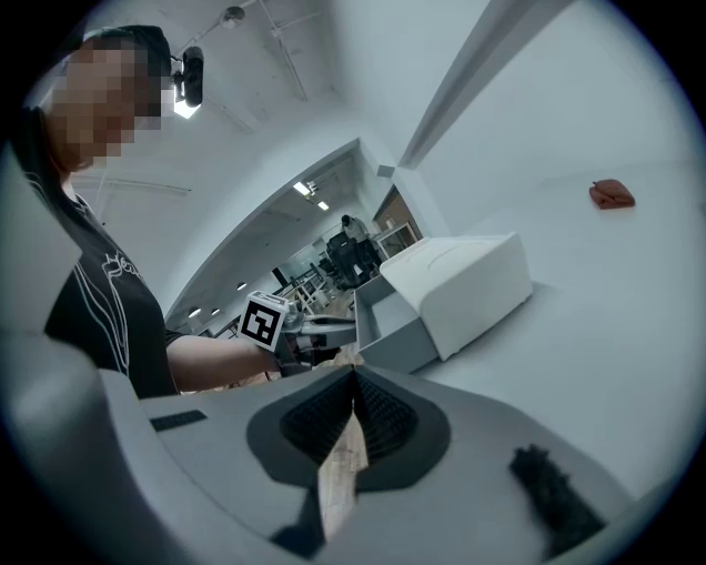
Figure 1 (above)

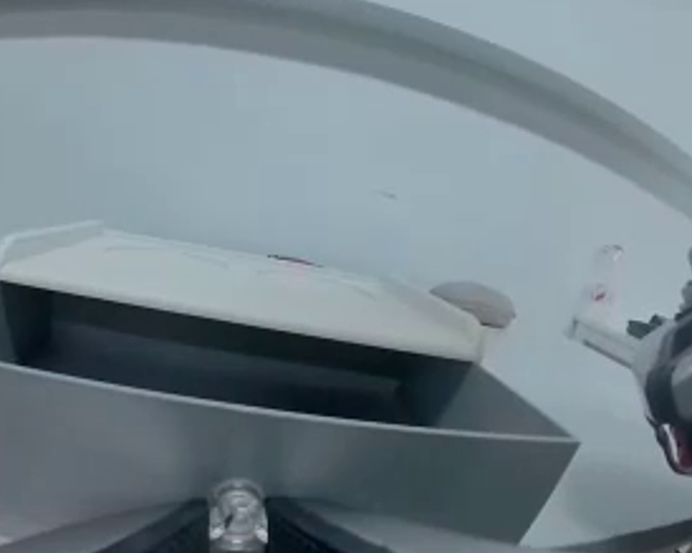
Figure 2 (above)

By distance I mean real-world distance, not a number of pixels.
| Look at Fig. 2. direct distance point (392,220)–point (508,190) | 40.8 centimetres |
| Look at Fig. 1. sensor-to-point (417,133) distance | 110.7 centimetres |
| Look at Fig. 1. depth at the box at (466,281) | 14.1 centimetres |
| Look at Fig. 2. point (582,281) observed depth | 138.9 centimetres |
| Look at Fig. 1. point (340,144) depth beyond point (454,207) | 31.3 centimetres |
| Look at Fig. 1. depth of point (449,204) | 156.7 centimetres |
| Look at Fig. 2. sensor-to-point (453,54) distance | 112.2 centimetres |
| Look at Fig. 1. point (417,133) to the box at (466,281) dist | 166.3 centimetres |
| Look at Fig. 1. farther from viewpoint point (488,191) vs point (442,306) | Point (488,191) |
